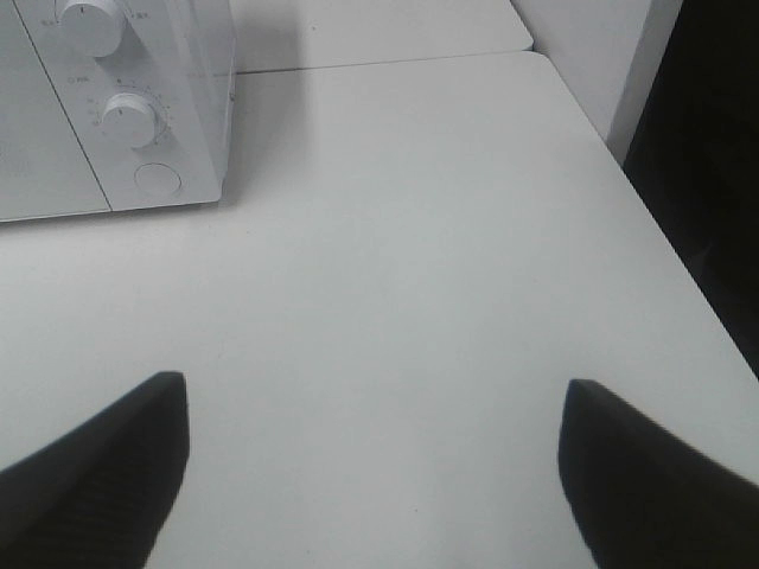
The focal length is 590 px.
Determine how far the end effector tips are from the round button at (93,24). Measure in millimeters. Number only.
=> 363
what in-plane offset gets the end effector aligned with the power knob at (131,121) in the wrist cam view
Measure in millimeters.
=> left by 171, up by 14
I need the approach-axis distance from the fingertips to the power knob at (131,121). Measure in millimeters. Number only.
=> 338
